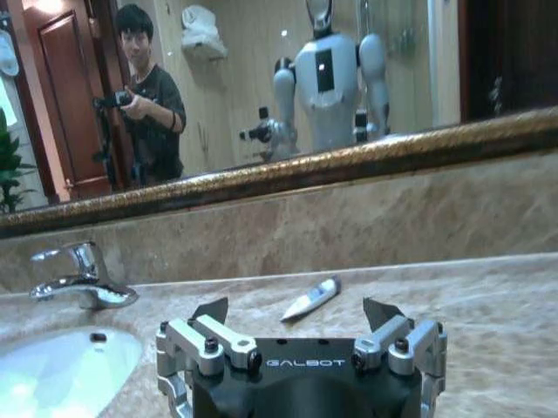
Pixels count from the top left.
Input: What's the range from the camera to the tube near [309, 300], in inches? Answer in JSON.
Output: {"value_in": 18.0}
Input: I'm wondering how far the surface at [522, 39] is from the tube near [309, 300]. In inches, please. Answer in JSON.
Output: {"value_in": 51.6}
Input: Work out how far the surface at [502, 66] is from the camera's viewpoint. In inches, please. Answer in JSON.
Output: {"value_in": 50.5}
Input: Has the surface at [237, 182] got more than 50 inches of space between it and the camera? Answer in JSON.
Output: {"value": false}
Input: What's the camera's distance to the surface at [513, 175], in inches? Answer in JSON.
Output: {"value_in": 18.0}
